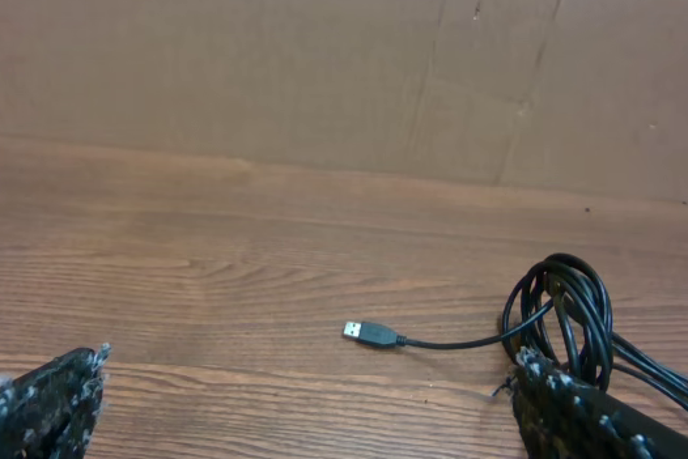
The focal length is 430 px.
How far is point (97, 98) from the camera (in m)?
0.571
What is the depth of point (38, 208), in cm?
44.7
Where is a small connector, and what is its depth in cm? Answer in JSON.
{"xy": [374, 335], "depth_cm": 32.8}
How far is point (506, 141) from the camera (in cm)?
61.1
